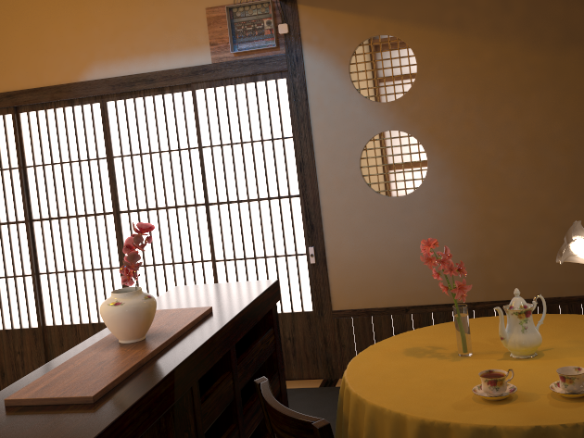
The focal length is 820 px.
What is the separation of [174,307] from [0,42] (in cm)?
317

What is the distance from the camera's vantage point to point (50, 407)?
2227 millimetres

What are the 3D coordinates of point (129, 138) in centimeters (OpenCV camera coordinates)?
(-110, -55, 553)

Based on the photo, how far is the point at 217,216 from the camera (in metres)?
7.38

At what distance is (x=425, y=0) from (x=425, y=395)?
9.46 feet

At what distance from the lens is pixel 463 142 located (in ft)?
16.4

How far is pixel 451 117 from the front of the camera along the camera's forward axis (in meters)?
4.99

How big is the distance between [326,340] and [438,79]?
1802 millimetres

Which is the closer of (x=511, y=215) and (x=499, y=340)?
(x=499, y=340)

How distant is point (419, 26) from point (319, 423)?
3517 millimetres

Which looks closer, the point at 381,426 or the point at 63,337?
the point at 381,426

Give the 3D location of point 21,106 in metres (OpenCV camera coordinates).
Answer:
(-1.89, -0.78, 5.68)

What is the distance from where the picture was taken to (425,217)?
5.11m

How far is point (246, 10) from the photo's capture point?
5170 millimetres

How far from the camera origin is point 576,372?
106 inches

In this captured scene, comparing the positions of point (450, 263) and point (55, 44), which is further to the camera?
point (55, 44)

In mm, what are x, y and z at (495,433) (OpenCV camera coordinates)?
(600, 630, 2494)

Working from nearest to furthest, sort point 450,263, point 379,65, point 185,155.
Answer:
point 450,263, point 185,155, point 379,65

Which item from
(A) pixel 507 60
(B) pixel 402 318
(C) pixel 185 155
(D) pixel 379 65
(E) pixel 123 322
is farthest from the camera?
(D) pixel 379 65

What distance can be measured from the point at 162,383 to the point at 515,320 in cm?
138

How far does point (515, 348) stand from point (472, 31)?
2444 millimetres

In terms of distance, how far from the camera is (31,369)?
5892mm

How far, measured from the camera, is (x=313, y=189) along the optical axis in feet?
17.2
